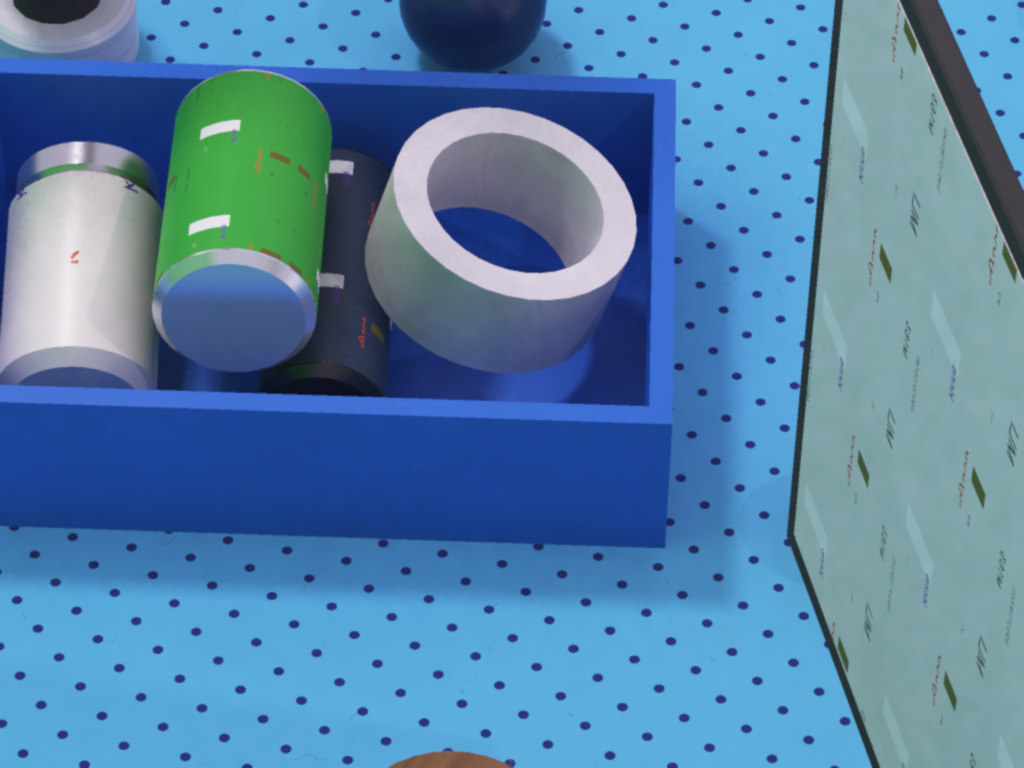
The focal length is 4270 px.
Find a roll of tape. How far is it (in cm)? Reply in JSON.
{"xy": [519, 187], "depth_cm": 180.6}
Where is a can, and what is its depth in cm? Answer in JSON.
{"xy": [243, 222], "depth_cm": 170.2}
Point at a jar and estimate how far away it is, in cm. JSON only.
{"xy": [82, 270], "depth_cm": 174.5}
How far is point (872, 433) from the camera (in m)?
1.40
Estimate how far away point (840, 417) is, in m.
1.44
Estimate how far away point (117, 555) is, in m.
1.74
